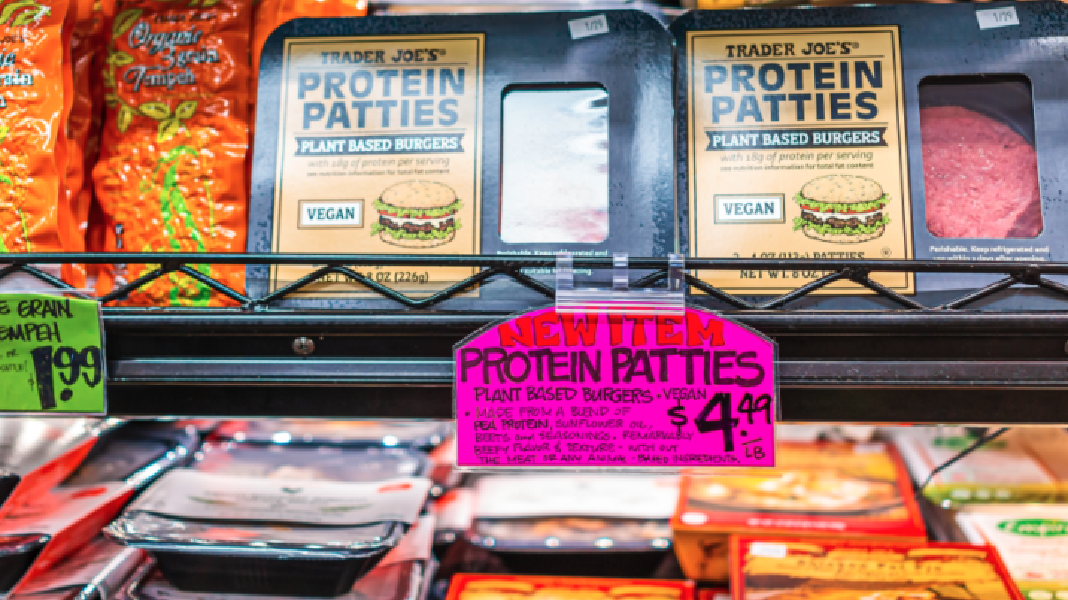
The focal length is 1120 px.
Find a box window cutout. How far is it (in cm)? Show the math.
Position in the image: (980, 157)
Edge pixels: (968, 78), (991, 239)
Size in pixels = √((991 - 968)² + (239 - 78)²) = 163 px
Actual size ≈ 8.1 cm
Distance from the camera = focal length × actual size / size in pixels = 1120 × 8.1 / 163 = 55.7 cm
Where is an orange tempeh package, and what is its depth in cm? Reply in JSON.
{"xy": [179, 118], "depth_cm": 64.0}
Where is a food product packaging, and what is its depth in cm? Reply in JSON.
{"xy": [897, 145], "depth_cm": 56.6}
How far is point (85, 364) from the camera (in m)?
0.535
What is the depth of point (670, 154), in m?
0.572
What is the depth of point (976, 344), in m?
0.501
